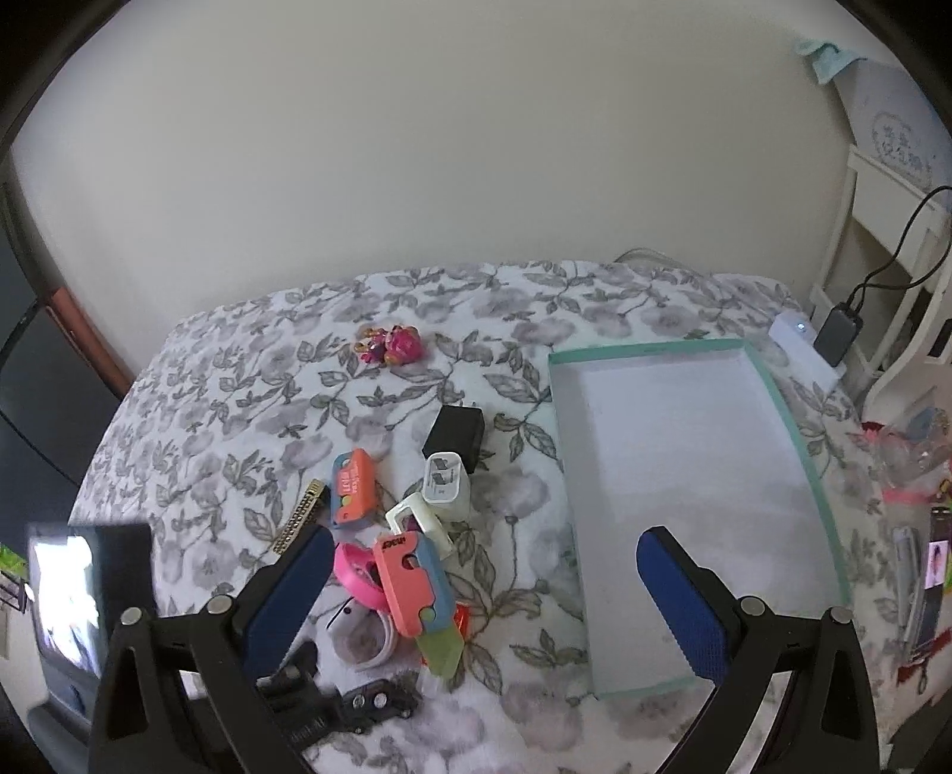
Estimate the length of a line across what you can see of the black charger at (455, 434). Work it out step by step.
Real size ≈ 4.6 cm
Opposite edges: (432, 426), (481, 443)
Size in pixels = √((481 − 432)² + (443 − 426)²) = 52 px
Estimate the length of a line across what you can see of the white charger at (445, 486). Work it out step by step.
Real size ≈ 5.5 cm
Opposite edges: (445, 452), (445, 521)
Size in pixels = 521 − 452 = 69 px
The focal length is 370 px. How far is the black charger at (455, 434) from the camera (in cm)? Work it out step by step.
Distance = focal length × real size / size in pixels = 370 × 4.6 / 52 = 32.7 cm
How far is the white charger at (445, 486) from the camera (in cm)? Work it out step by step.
Distance = focal length × real size / size in pixels = 370 × 5.5 / 69 = 29.5 cm
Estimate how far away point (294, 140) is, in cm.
38.7
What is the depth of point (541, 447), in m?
0.323
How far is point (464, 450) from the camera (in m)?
0.298
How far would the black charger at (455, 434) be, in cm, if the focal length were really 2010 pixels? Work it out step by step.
Distance = focal length × real size / size in pixels = 2010 × 4.6 / 52 = 177.8 cm
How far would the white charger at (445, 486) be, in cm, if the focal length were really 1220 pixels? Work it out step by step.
Distance = focal length × real size / size in pixels = 1220 × 5.5 / 69 = 97.2 cm
